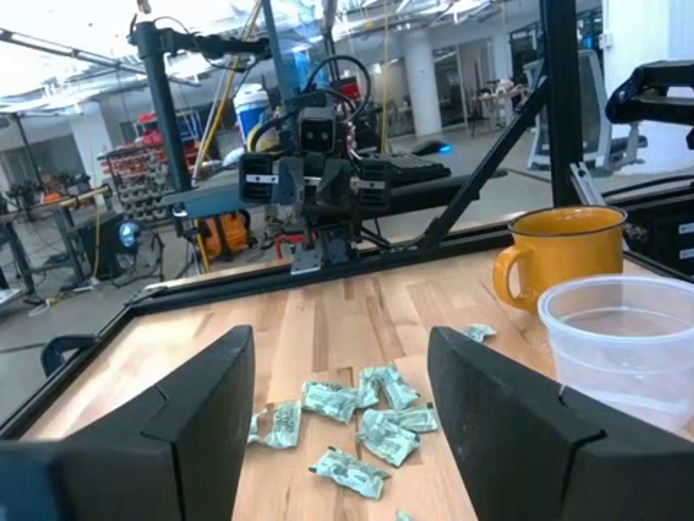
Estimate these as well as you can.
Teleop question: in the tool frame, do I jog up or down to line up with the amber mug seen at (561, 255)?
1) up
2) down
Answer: 2
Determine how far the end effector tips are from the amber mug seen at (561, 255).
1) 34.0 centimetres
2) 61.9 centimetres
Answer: 1
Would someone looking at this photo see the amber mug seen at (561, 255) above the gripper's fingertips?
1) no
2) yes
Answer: 2
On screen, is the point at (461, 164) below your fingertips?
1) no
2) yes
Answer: 1
